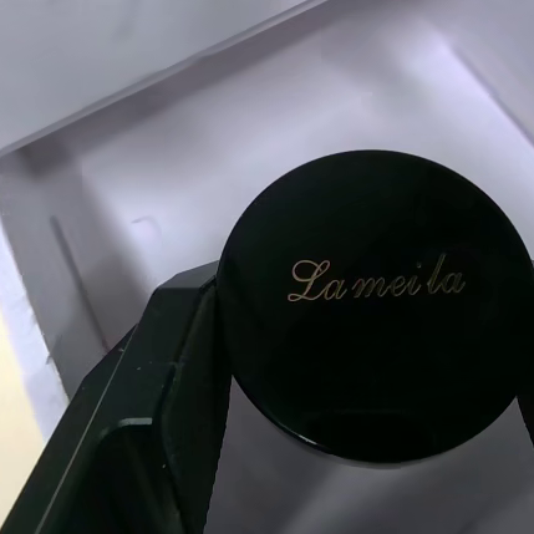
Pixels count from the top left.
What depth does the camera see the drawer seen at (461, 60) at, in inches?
6.6
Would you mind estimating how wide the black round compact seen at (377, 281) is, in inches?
2.0
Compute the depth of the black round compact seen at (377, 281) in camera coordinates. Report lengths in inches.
3.1
